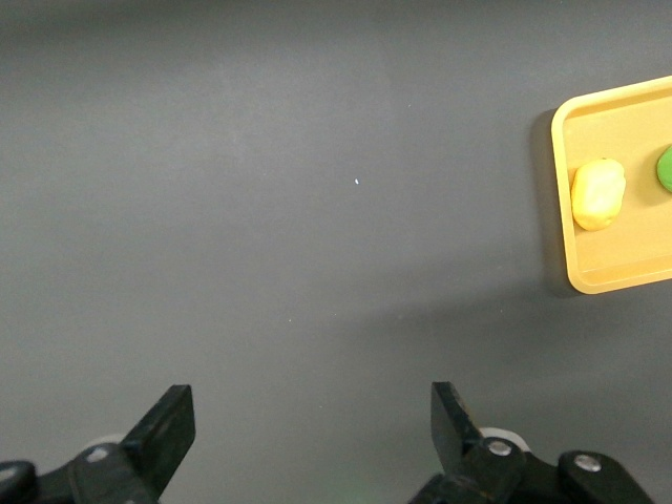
Estimate depth: the tray at (614,277).
(A) 238 cm (B) 55 cm (C) 26 cm (D) 114 cm
Answer: (B)
Measure how far the tray at (614,277) and the potato at (597,193) are from each other.
(A) 13 cm (B) 6 cm
Answer: (A)
Could you estimate how far the potato at (597,193) is from the camera?
(A) 50 cm (B) 112 cm (C) 75 cm (D) 33 cm
Answer: (A)
